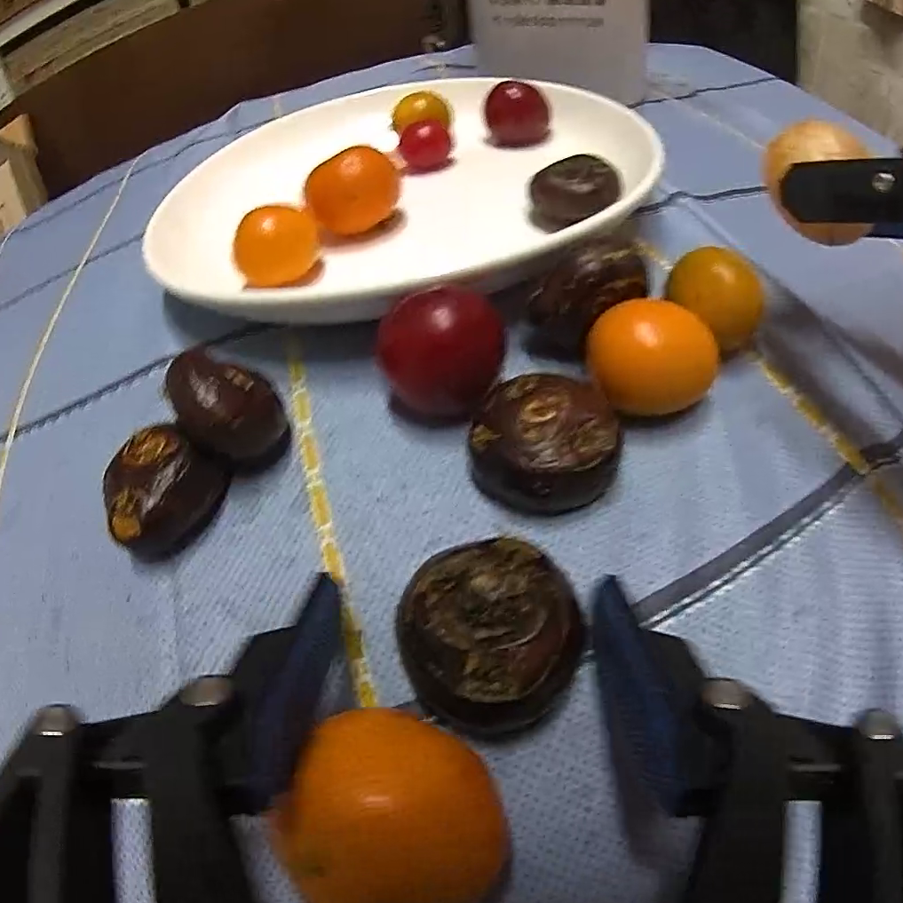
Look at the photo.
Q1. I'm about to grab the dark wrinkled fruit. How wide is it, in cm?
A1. About 4 cm

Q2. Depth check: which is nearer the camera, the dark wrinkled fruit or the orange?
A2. The orange

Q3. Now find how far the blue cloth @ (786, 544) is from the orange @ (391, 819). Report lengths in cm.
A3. About 12 cm

